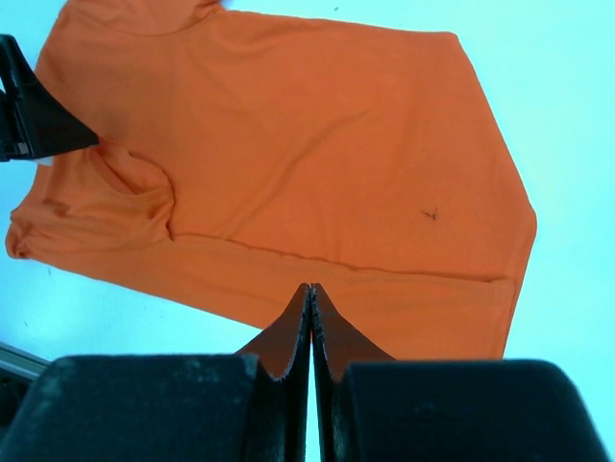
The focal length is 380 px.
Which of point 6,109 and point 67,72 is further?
point 67,72

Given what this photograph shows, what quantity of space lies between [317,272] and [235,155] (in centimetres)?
16.2

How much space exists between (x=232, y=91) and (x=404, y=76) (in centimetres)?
19.1

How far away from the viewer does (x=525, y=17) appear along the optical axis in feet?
1.174

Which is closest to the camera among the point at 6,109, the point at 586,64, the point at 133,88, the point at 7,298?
the point at 6,109

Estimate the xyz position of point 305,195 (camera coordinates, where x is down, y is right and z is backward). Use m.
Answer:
(-0.045, -0.011, -0.411)

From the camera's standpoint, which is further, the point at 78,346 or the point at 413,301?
the point at 78,346

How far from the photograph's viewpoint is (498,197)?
1.205 ft

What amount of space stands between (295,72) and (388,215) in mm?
185

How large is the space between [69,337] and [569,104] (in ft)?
2.071

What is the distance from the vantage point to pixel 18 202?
1.657 ft

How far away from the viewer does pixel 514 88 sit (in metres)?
0.363

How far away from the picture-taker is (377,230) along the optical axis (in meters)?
0.395

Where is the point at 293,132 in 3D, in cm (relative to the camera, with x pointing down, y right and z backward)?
(-11.4, -2.4, -41.3)

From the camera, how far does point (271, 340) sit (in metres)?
0.090

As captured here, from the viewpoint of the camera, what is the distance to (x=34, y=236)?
0.481m

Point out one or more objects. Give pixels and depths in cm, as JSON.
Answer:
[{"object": "t-shirt", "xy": [288, 144], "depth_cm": 41.4}]

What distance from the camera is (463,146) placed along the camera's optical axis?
1.226ft
